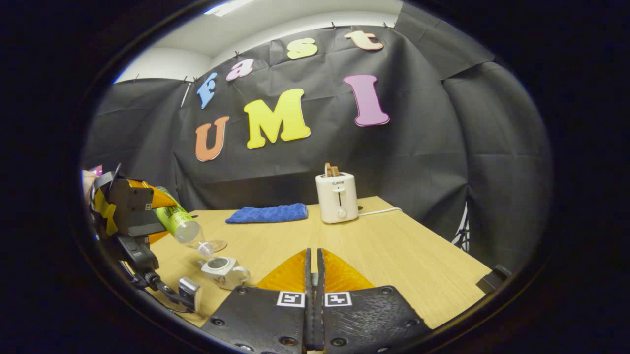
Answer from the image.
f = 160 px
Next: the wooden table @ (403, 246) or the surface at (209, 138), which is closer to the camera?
the wooden table @ (403, 246)
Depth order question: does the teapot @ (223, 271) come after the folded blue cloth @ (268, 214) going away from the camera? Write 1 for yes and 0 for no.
0
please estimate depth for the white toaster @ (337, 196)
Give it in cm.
47.5 cm
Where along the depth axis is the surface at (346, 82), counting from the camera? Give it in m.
0.593 m
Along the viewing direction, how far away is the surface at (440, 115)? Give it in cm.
49.6 cm
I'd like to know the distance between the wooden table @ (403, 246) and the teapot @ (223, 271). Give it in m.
0.340 m
